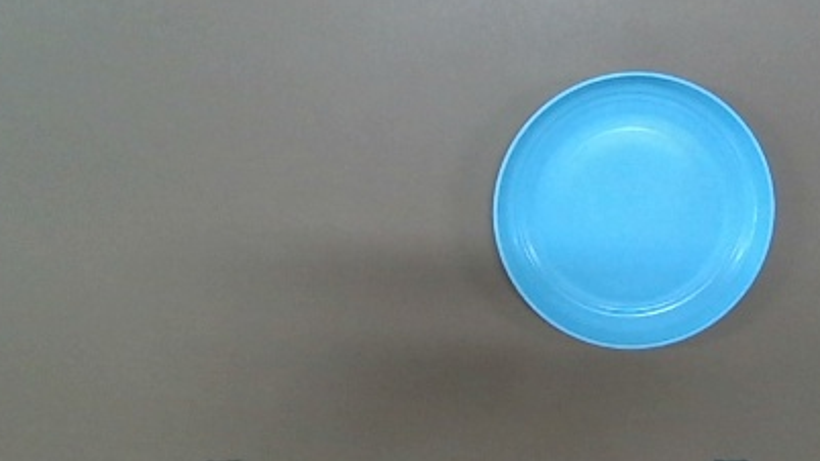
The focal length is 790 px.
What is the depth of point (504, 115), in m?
0.572
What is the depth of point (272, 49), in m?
0.564
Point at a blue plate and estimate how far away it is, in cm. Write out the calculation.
Position in the image: (635, 186)
Opposite edges: (494, 210), (774, 210)
Size in pixels = 774 - 494 = 280 px
True size ≈ 19.6 cm
Depth = focal length * true size / size in pixels = 790 * 19.6 / 280 = 55.3 cm
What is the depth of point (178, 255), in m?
0.582
